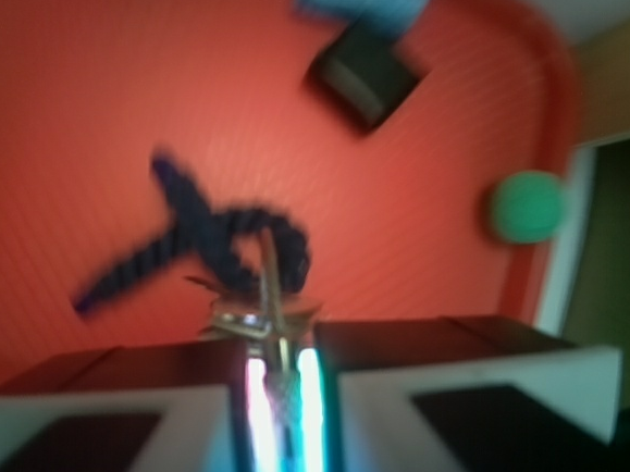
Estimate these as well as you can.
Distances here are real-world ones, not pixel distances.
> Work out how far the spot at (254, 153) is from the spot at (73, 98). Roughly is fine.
A string stretched from the spot at (254, 153) to the spot at (73, 98) would measure 10 cm.
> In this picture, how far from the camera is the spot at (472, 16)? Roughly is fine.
Measured from the camera, the spot at (472, 16) is 23 cm away.
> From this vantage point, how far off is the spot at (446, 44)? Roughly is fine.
The photo places the spot at (446, 44) at a depth of 22 cm.
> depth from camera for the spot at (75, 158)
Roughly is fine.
The spot at (75, 158) appears at a camera distance of 17 cm.
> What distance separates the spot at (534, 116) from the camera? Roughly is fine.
From the look of it, the spot at (534, 116) is 24 cm from the camera.
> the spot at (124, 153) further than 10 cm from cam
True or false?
true
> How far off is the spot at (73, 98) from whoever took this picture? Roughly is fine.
The distance between the camera and the spot at (73, 98) comes out to 17 cm.
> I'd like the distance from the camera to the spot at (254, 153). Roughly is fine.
The range from the camera to the spot at (254, 153) is 20 cm.
